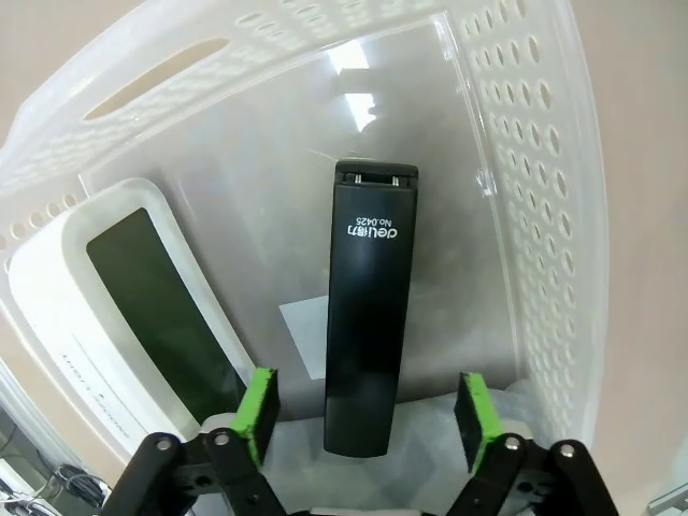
Looking at this photo, what's the depth of the spot at pixel [324, 496] in millimetres? No need to be exact. Write numbers in words.
One hundred sixty-three millimetres.
Looking at this photo, what's the depth of the spot at pixel [323, 355] in millimetres? No need to be exact. Write numbers in words.
Two hundred five millimetres.
Looking at this photo, what's the depth of the spot at pixel [376, 111] in millimetres? No need to be exact. Write numbers in words.
One hundred forty-nine millimetres.
Looking at this photo, what's the depth of the spot at pixel [393, 488] in millimetres? No need to be exact. Write numbers in words.
One hundred fifty-seven millimetres.
Looking at this photo, what's the depth of the spot at pixel [481, 113] in millimetres? No need to be exact. Write numbers in words.
One hundred forty-six millimetres.
Looking at this photo, what's the depth of the spot at pixel [500, 118] in millimetres? No need to be exact. Write numbers in words.
One hundred thirty millimetres.
